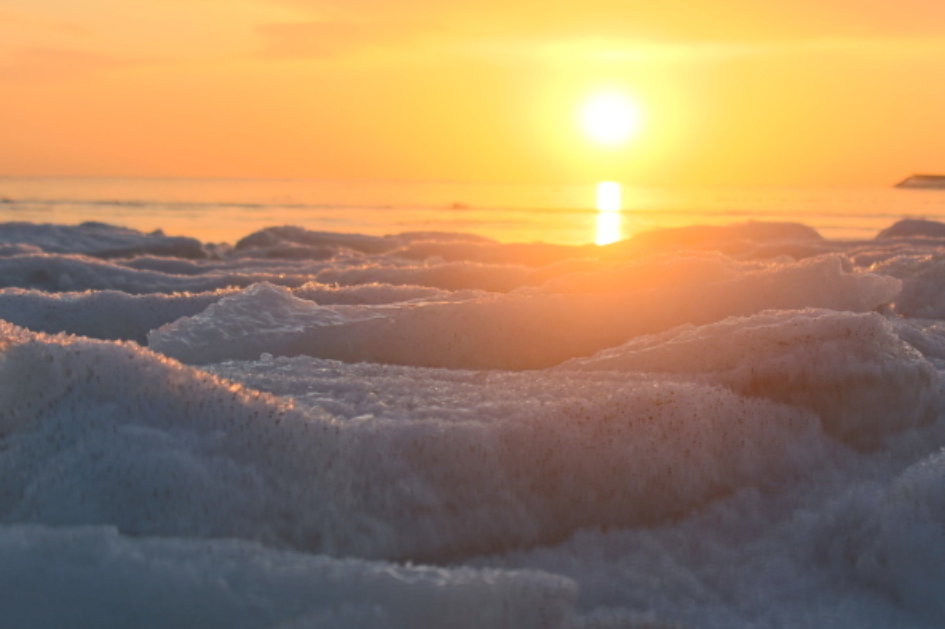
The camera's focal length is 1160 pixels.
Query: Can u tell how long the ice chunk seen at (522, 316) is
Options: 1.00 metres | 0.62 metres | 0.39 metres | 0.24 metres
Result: 1.00 metres
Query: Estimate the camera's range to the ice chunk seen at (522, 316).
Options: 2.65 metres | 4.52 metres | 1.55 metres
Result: 1.55 metres
